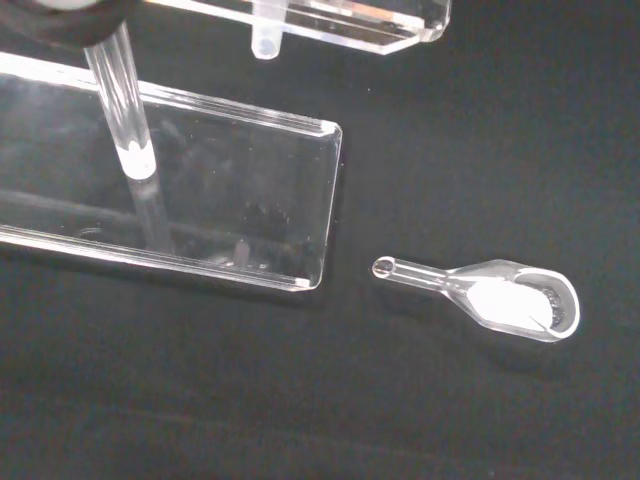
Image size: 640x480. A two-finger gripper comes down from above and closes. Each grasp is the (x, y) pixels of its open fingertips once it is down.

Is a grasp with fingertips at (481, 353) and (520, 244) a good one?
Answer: Yes

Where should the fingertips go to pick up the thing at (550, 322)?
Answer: [[477, 341], [525, 252]]

